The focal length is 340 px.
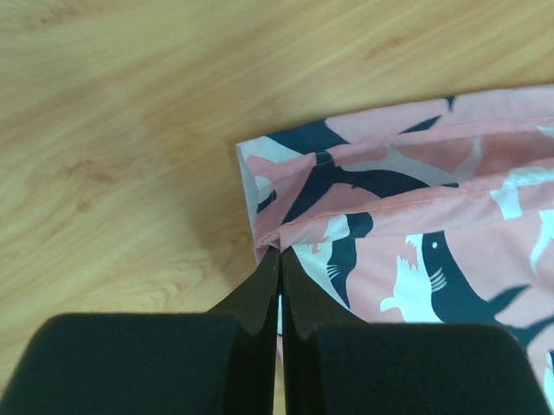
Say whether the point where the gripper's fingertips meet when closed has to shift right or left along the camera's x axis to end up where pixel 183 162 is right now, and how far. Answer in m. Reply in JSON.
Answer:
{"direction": "left", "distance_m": 0.056}

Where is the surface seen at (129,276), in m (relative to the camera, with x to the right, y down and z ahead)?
(-0.095, 0.041, 0.209)

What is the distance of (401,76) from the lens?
204 millimetres

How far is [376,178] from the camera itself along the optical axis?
0.670 ft

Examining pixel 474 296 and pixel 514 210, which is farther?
pixel 474 296

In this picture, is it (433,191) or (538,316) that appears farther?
(538,316)

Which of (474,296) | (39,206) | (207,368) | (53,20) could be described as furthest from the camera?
(474,296)

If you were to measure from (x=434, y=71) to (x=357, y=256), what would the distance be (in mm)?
124

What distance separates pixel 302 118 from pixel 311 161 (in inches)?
1.03

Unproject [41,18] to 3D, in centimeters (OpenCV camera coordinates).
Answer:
(-11.9, -9.4, 16.4)

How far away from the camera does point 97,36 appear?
17.0cm

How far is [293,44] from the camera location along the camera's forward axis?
0.616ft

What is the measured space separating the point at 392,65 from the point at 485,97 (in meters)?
0.067

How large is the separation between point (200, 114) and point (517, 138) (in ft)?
0.661

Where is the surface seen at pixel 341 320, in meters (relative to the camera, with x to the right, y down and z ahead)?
(0.013, 0.025, 0.075)

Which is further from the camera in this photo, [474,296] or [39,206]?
[474,296]

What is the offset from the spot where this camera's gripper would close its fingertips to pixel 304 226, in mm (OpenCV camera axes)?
(11, -13, 12)

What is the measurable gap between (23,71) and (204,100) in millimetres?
90

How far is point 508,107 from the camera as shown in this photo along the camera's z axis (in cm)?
21.8

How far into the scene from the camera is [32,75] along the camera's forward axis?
17.0cm

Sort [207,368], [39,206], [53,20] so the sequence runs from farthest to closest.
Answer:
[39,206] > [53,20] > [207,368]

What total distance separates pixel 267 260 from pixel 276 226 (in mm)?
71

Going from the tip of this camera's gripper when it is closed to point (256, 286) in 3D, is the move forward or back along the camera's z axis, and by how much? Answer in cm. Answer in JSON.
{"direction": "back", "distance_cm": 5.1}

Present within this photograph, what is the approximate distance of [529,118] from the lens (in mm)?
222

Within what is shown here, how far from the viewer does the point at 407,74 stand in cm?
20.4

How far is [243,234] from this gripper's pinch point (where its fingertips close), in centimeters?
7.0

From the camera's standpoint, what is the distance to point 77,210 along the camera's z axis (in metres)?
0.193
